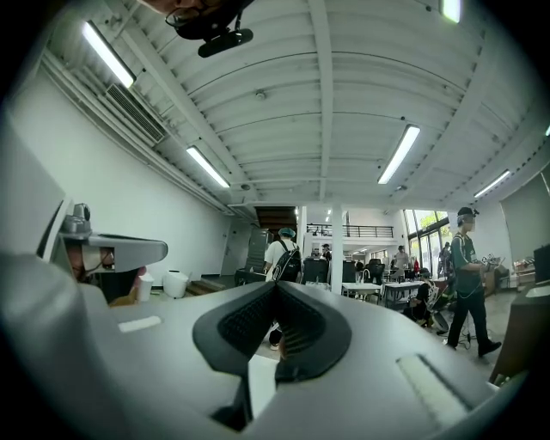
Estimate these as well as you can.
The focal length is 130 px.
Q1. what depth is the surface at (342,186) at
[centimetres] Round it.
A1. Looking through the camera, the surface at (342,186) is about 267 cm away.

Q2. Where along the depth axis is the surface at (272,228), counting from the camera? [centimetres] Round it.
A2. From the lens, the surface at (272,228) is about 418 cm away.

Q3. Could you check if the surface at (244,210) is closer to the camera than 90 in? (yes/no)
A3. no

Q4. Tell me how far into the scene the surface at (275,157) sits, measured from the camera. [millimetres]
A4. The surface at (275,157) has a depth from the camera of 2157 mm.

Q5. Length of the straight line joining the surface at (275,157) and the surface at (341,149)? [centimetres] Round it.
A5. The Euclidean distance from the surface at (275,157) to the surface at (341,149) measures 111 cm.

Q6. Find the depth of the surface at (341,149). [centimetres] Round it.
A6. The camera sees the surface at (341,149) at a depth of 176 cm.

